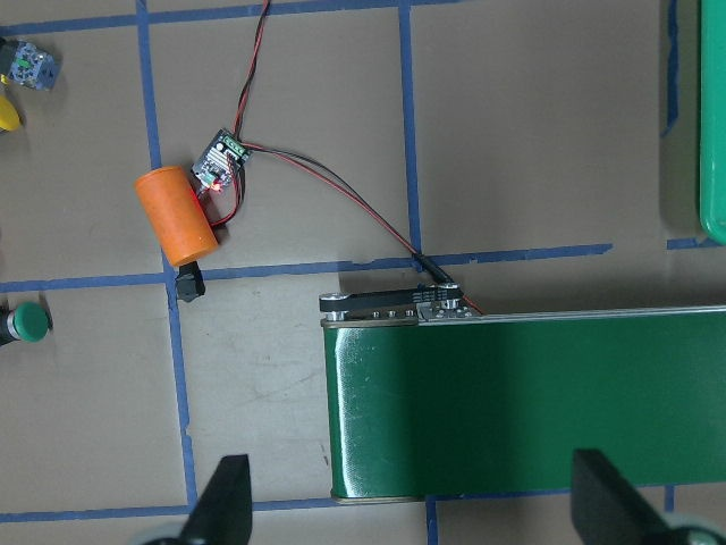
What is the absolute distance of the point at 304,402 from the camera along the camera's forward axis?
52.4 cm

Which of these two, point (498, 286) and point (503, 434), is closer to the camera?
point (503, 434)

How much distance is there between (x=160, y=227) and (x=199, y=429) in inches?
8.18

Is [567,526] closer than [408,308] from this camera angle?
No

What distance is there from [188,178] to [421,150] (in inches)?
8.75

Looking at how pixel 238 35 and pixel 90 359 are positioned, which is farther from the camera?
pixel 90 359

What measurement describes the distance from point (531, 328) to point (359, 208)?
0.191 m

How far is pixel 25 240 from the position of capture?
51.1 centimetres

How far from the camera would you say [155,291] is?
0.515 metres

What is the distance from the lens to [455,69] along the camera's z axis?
485mm

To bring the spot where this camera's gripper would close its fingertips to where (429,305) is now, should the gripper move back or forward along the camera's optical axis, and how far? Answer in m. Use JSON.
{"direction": "forward", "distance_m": 0.299}

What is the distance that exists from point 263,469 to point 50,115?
1.314ft

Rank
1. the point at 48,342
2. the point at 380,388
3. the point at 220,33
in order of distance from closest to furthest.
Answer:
1. the point at 380,388
2. the point at 220,33
3. the point at 48,342

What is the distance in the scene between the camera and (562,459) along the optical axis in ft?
1.467

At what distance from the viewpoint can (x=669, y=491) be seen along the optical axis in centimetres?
52.7

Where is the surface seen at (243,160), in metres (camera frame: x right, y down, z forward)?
(-0.115, -0.107, 0.493)

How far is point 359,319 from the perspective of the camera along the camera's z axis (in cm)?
44.3

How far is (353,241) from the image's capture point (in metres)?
0.505

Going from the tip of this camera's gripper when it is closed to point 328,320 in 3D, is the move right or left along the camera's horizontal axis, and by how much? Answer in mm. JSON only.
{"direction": "left", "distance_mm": 44}

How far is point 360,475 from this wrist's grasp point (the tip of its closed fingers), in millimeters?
313

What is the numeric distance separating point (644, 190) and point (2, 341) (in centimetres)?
62.1

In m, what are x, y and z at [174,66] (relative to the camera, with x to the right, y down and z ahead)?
(-0.178, -0.194, 0.489)

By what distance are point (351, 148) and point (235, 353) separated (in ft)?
0.753

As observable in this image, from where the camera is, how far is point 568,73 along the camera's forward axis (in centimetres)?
48.4

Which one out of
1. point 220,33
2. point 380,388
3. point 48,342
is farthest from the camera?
point 48,342

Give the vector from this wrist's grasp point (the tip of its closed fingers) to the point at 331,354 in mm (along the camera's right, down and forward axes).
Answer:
(-41, 10, 283)

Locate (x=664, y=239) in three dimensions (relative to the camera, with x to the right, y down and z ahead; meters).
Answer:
(0.283, -0.034, 0.499)
